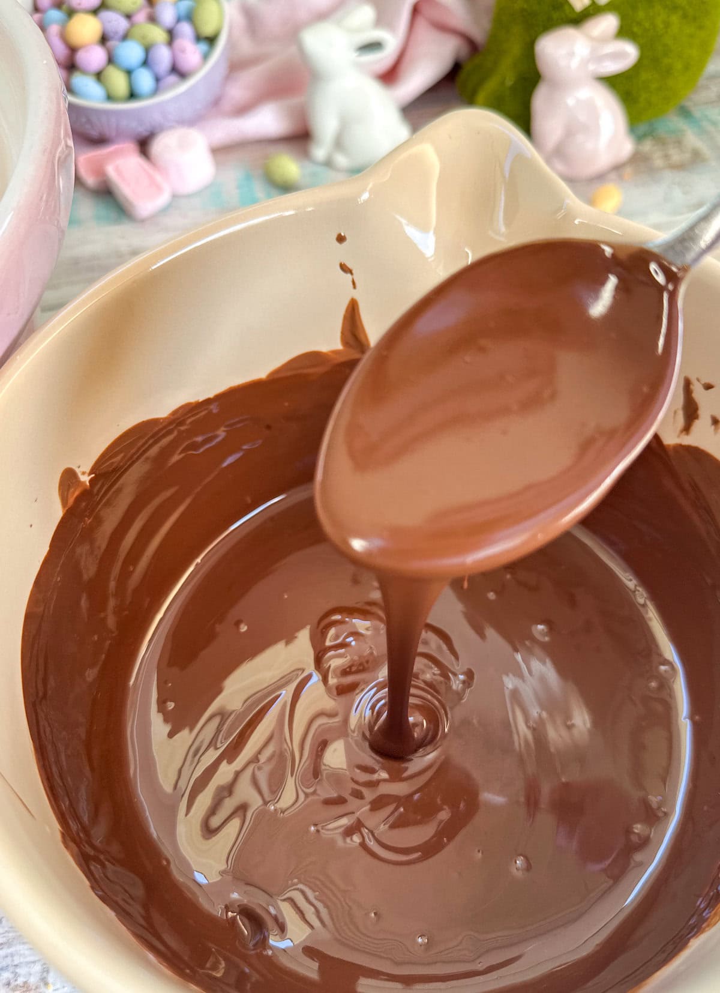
1. how wide would u say the pink marshmallow candy @ [182, 159] is
Give it in centimetres. Reply in plain English.
For the pink marshmallow candy @ [182, 159], the width is 2.3 centimetres.
2. How far does the camera sit from the pink marshmallow candy @ [182, 159] in centimetres? Reply in plain English.
The picture puts the pink marshmallow candy @ [182, 159] at a depth of 58.3 centimetres.
3. I'd like the real length of the white ceramic bunny figurine @ [582, 99], please. Give it in centimetres. Reply in plain English.
The length of the white ceramic bunny figurine @ [582, 99] is about 6.4 centimetres.
4. From the white ceramic bunny figurine @ [582, 99], how far is the pink marshmallow candy @ [182, 159] in centimetres? Reply in plain English.
As the crow flies, the white ceramic bunny figurine @ [582, 99] to the pink marshmallow candy @ [182, 159] is 16.1 centimetres.
5. What's the distance from my viewpoint to the white ceramic bunny figurine @ [582, 99] in centimetres? Reply in plain English.
The picture puts the white ceramic bunny figurine @ [582, 99] at a depth of 57.2 centimetres.
